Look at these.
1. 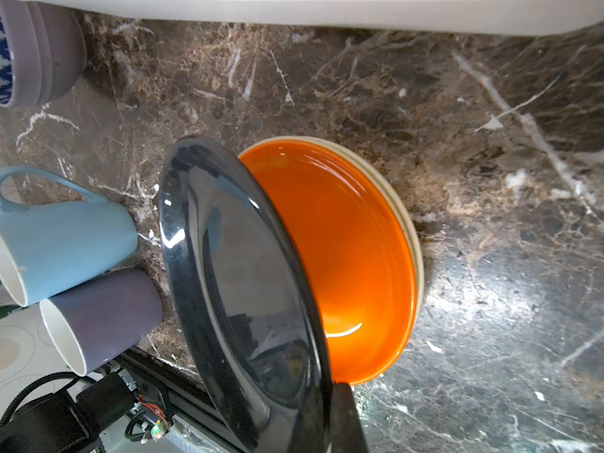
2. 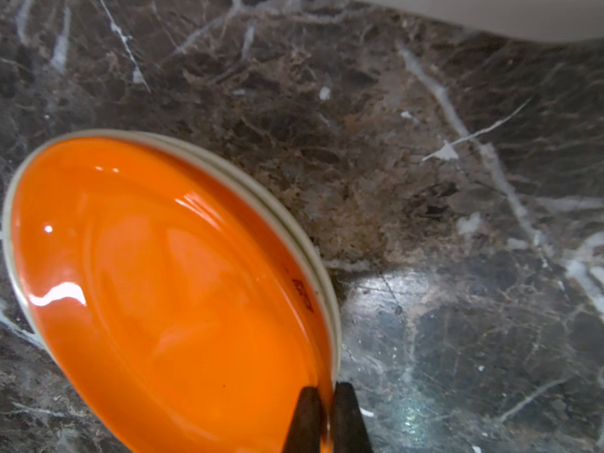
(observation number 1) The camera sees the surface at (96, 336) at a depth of 0.312 metres.
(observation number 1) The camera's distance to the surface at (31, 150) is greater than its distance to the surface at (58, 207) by 0.155 metres.
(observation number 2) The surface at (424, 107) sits 0.095 metres from the camera.
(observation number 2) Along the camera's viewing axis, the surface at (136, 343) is 0.142 metres out.
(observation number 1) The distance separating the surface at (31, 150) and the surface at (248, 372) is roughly 0.506 metres.
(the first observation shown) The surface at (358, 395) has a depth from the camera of 0.225 metres.
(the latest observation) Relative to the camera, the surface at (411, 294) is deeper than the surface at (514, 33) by 0.037 metres.
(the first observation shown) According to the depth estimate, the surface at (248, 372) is 0.162 metres from the camera.
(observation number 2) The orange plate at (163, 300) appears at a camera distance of 0.128 metres.
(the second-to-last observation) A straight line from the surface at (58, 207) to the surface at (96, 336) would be 0.125 metres long.
